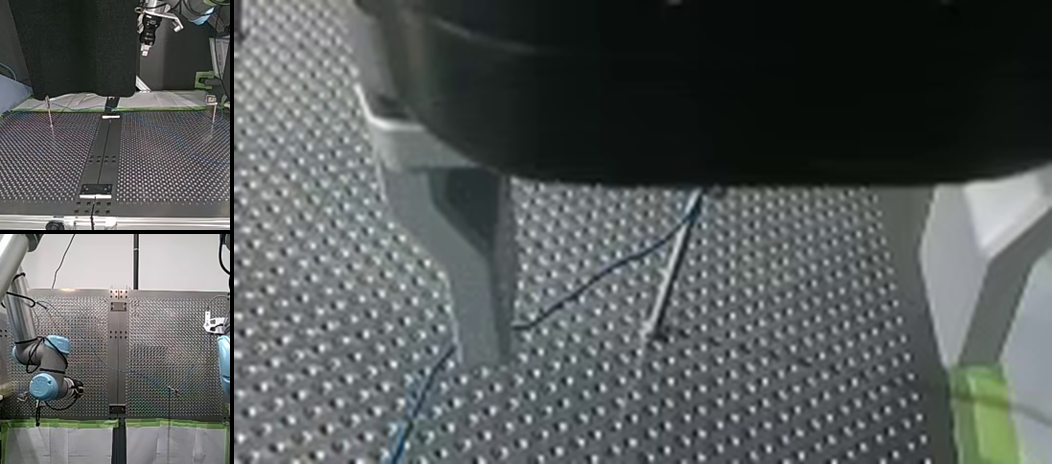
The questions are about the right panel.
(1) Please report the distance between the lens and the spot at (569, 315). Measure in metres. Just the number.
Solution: 0.76
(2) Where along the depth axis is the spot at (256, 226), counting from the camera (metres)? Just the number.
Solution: 0.76
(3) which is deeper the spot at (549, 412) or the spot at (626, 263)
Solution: spot at (626, 263)
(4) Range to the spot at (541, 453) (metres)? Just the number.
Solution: 0.66
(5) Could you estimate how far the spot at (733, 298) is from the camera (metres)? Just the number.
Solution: 0.82
